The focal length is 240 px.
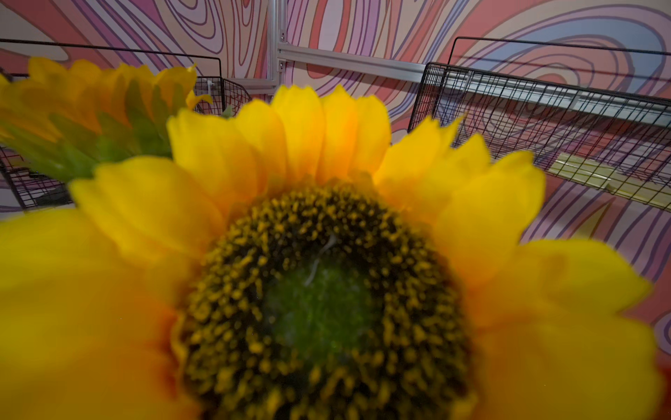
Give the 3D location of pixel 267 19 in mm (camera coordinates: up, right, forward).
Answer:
(451, -150, 599)

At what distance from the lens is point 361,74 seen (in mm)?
558

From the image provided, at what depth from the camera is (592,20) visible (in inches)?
13.80

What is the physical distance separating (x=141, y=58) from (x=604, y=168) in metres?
0.692

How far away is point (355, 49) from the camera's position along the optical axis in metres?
0.547

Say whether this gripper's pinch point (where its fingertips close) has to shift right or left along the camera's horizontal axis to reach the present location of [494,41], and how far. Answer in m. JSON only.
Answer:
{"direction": "right", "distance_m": 0.300}

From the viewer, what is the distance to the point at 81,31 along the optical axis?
353mm

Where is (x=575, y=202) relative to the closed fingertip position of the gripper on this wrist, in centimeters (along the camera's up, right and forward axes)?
(6.2, 45.8, 33.5)

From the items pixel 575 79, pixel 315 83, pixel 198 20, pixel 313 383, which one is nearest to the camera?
pixel 313 383

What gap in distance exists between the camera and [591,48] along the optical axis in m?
0.359

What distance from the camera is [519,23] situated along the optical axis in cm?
39.4

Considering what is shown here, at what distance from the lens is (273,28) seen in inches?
23.95

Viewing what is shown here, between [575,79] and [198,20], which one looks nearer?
[575,79]

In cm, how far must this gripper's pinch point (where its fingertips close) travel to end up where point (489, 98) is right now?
51.7

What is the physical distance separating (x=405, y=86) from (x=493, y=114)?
18.2 centimetres

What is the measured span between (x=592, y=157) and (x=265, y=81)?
706 millimetres

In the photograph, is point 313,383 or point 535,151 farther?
point 535,151

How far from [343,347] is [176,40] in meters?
0.599

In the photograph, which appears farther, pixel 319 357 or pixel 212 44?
pixel 212 44

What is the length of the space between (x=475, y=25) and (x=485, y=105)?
13.1 centimetres

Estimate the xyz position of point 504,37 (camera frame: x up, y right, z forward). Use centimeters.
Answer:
(27.9, 31.2, 40.8)

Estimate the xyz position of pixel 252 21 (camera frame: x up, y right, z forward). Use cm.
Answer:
(42.4, -17.8, 56.8)

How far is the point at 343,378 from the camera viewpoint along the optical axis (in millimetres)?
61

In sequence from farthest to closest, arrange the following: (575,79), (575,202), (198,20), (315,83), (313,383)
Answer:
(315,83), (198,20), (575,202), (575,79), (313,383)

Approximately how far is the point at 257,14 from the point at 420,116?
17.88 inches

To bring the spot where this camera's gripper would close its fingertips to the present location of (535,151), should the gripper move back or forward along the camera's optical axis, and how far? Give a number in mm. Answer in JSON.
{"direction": "forward", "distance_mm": 333}

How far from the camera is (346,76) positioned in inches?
22.82
